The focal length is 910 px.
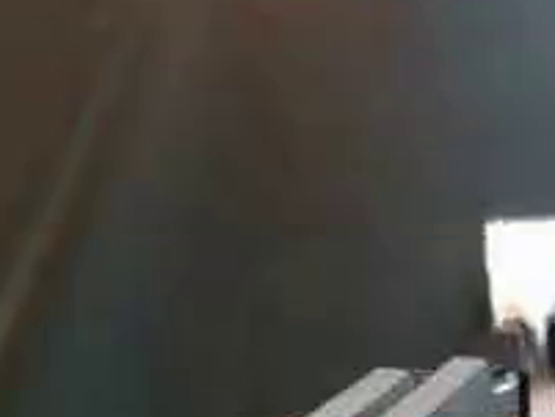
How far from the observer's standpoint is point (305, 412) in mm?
310

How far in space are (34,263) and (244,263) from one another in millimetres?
84

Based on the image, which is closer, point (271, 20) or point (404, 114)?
point (404, 114)

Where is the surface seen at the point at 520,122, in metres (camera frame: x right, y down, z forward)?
(0.111, -0.039, 0.406)

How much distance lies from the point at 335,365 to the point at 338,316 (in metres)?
0.023

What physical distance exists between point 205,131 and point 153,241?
7.4 centimetres

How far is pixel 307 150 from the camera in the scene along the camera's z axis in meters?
0.418

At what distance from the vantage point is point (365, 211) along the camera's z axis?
38.0cm

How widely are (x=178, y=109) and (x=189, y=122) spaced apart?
0.016 metres

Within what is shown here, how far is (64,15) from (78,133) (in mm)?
124

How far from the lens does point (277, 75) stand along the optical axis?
1.538 feet

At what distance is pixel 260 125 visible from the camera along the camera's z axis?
1.435 ft

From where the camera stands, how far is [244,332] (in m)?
0.342

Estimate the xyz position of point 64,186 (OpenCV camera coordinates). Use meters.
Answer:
(-0.088, -0.011, 0.427)

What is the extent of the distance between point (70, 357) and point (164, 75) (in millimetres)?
182

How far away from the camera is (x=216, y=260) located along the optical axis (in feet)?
1.226

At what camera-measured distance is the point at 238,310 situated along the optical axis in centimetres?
35.0

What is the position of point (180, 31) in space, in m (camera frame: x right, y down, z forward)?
(-0.050, -0.097, 0.519)

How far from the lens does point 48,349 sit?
0.355 metres

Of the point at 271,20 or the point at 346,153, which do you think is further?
the point at 271,20
